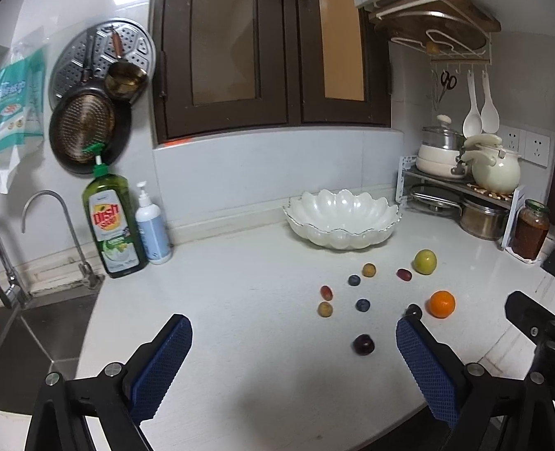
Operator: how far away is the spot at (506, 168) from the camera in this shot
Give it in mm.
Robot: 448
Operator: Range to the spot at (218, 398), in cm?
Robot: 24.3
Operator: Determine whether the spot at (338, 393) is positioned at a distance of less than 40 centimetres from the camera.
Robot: yep
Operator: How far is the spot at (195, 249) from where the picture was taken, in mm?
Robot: 594
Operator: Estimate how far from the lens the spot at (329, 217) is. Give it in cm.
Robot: 68.8
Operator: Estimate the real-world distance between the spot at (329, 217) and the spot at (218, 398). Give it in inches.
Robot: 21.4
